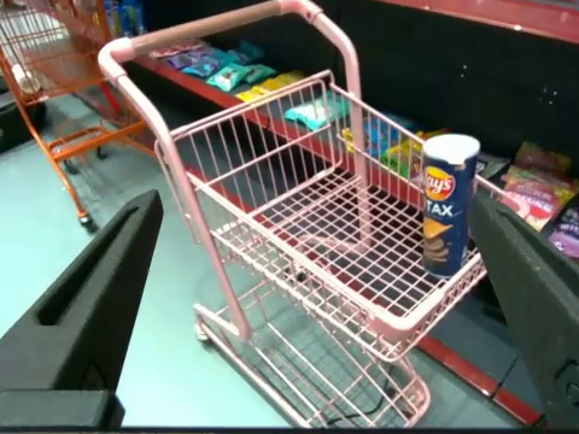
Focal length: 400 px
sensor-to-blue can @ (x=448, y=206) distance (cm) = 52.9
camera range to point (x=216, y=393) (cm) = 110.1
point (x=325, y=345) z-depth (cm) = 115.2
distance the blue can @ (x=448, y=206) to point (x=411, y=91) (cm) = 68.8
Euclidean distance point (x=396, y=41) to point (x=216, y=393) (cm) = 109.9
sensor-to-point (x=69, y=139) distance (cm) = 202.5
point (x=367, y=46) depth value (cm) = 113.4
